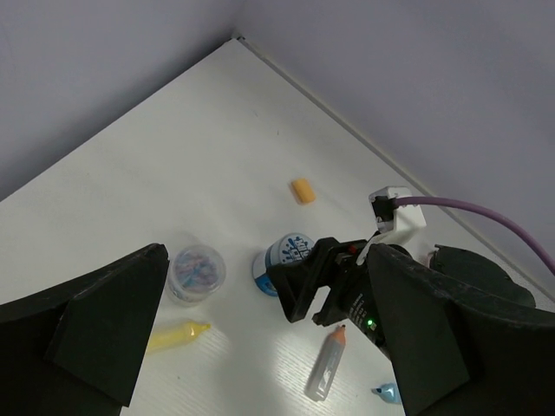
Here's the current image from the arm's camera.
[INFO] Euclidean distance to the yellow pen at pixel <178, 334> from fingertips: 26.1 cm
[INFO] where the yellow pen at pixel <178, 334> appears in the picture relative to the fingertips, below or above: below
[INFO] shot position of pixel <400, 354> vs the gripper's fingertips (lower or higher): lower
